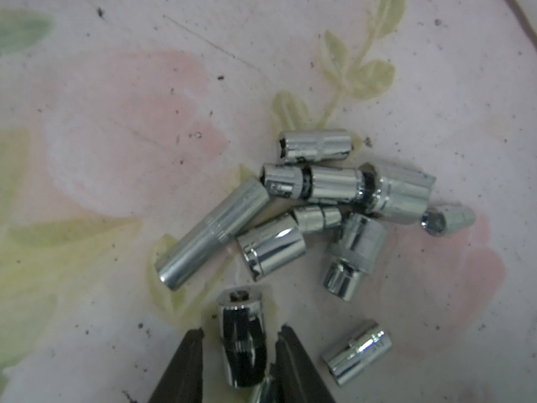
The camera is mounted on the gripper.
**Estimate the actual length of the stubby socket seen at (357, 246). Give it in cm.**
3.0 centimeters

